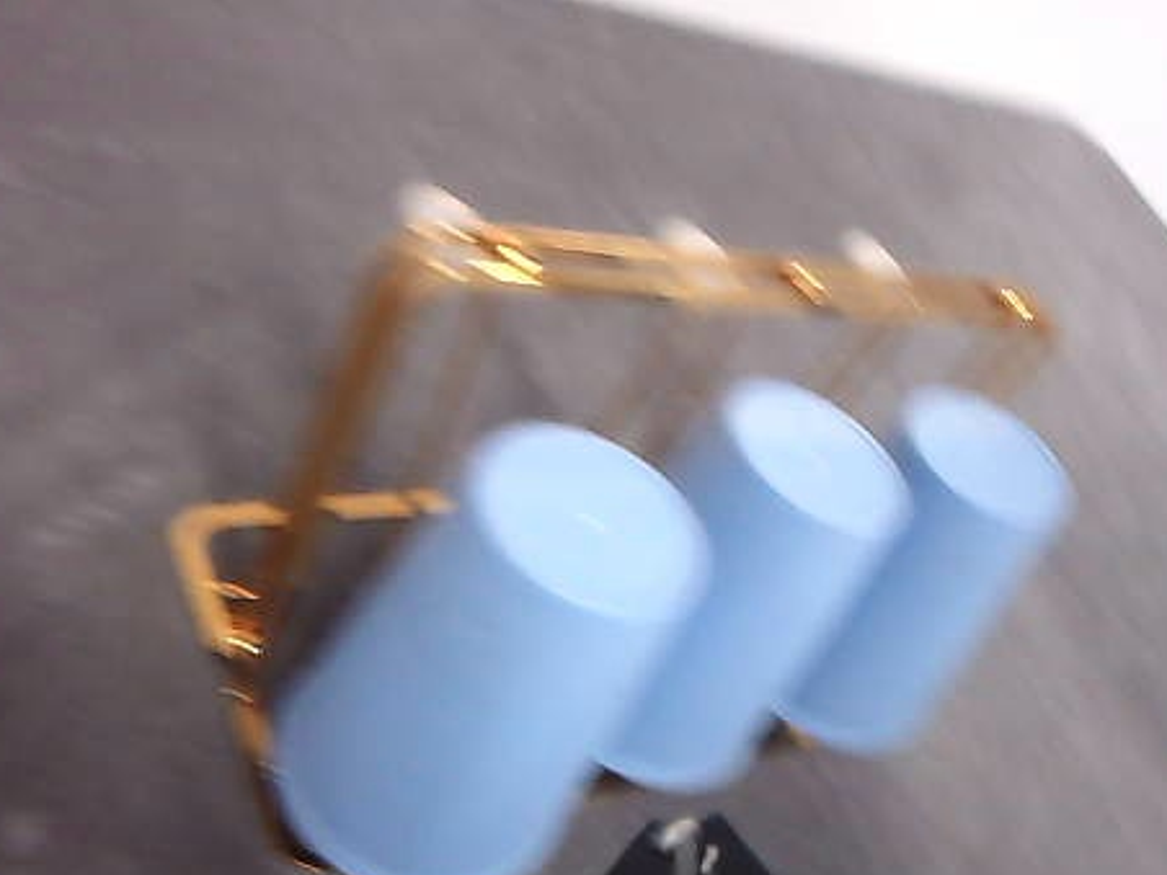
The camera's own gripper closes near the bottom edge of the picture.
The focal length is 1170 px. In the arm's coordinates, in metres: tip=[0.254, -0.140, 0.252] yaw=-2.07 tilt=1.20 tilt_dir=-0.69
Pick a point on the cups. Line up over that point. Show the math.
Cups: at (489, 667)
Spot straight below the gripper: below the picture
Offset right in the picture ≈ -0.003 m
Offset up in the picture ≈ 0.101 m
Picture right, in the arm's axes = (cos(yaw), sin(yaw)) = (cos(-2.07), sin(-2.07)) = (-0.479, -0.878)
Picture up, in the arm's axes = (-sin(yaw), cos(yaw)) = (0.878, -0.479)
Move = offset right × picture right + offset up × picture up = -0.003 × (-0.479, -0.878) + 0.101 × (0.878, -0.479) = (0.090, -0.046) m
New position = tip + move = (0.254, -0.140) + (0.090, -0.046) = (0.344, -0.186) m
Length of the move = √(0.090² + (-0.046)²) = 0.101 m
Lined up already (within 0.02 m)? 0.101 ≥ 0.02, so no
